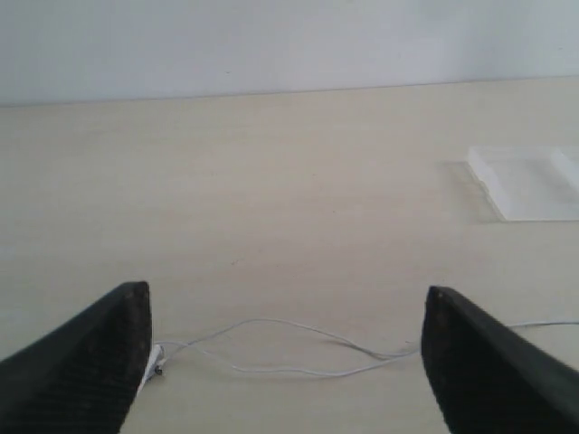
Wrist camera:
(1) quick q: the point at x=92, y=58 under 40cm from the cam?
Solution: No
